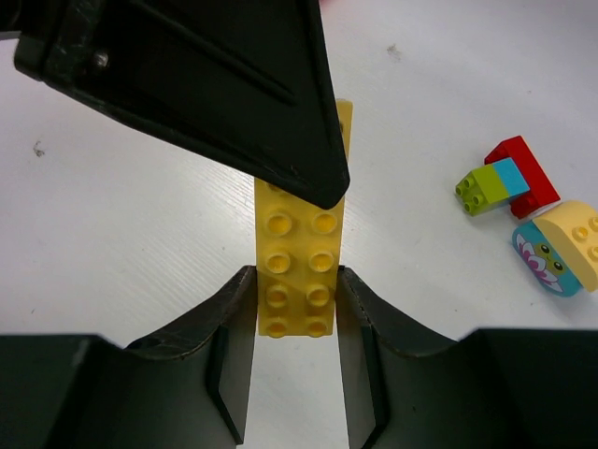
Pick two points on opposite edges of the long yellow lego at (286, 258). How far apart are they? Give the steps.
Actual span ~ 3.1 cm
Endpoints: (257, 258), (339, 258)
Apparent span = 339 - 257 = 82 px
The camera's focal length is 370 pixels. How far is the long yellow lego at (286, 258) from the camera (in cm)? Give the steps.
Distance = focal length * actual span / apparent span = 370 * 3.1 / 82 = 14.0 cm
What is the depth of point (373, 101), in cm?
35.4
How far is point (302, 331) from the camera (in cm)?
14.7
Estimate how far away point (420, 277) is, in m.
0.298
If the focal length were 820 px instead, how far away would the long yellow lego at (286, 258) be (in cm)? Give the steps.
Distance = focal length * actual span / apparent span = 820 * 3.1 / 82 = 31.0 cm
